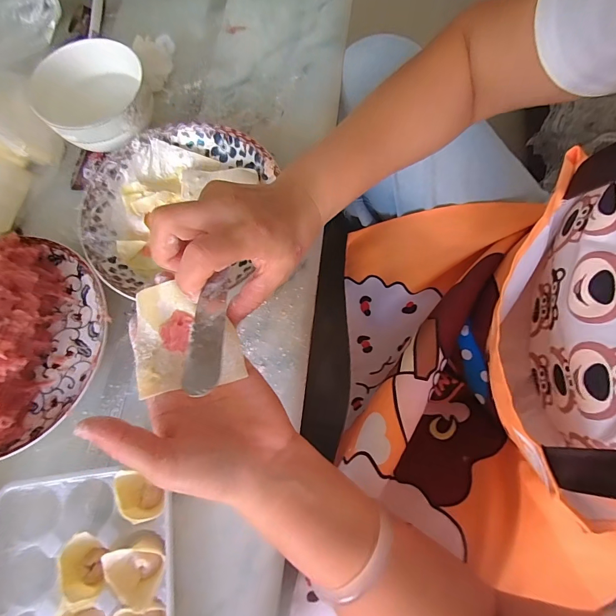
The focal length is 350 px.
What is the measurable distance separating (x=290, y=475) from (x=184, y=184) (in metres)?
0.292

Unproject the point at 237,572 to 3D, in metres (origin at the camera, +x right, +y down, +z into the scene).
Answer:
(-0.057, 0.214, 0.280)

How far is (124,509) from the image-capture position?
266mm

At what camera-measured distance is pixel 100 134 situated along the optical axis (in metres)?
0.347

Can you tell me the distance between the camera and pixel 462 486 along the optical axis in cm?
33.5

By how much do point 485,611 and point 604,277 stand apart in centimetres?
23.9

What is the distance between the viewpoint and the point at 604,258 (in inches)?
8.90

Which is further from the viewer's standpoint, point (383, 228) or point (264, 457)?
point (383, 228)

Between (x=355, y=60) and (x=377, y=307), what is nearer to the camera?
(x=355, y=60)

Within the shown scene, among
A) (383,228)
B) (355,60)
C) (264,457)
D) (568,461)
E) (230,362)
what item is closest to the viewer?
(568,461)

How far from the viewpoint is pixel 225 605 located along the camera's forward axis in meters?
0.275

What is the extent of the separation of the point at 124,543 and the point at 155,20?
623 millimetres

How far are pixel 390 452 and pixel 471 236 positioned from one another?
27.2cm

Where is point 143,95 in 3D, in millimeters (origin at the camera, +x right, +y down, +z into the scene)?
(-168, -217, 354)

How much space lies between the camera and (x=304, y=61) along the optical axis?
425 millimetres

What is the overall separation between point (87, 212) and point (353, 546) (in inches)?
14.42

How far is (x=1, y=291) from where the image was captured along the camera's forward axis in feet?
0.929

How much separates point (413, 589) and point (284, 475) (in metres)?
0.111

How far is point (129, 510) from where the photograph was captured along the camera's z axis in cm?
26.7

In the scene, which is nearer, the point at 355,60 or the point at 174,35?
the point at 355,60

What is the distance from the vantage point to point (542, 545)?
0.338 meters

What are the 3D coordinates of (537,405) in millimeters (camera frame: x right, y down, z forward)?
(201, 86, 304)

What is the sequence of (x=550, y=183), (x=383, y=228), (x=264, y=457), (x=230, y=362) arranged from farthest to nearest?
(x=550, y=183) → (x=383, y=228) → (x=230, y=362) → (x=264, y=457)
